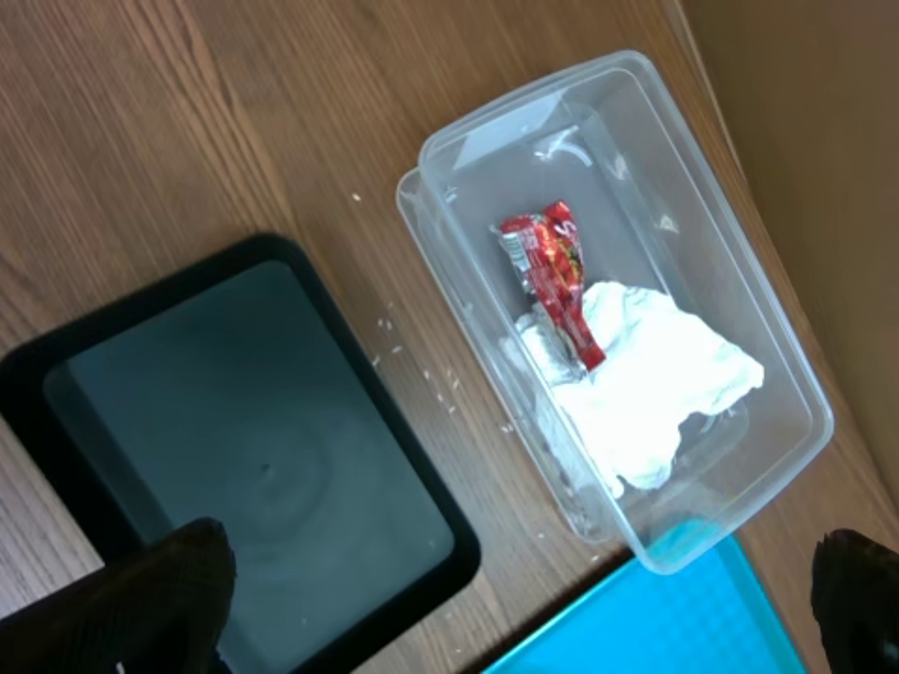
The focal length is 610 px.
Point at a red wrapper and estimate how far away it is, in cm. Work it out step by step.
Pixel: (538, 236)
Edges: (532, 214), (584, 366)
Span in the image = √((584 − 532)² + (366 − 214)²) = 161 px
Actual span ≈ 12.5 cm
Depth = focal length × actual span ÷ span in the image = 610 × 12.5 ÷ 161 = 47.4 cm
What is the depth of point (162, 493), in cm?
38.8
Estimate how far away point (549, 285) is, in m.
0.458
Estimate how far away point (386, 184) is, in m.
0.457
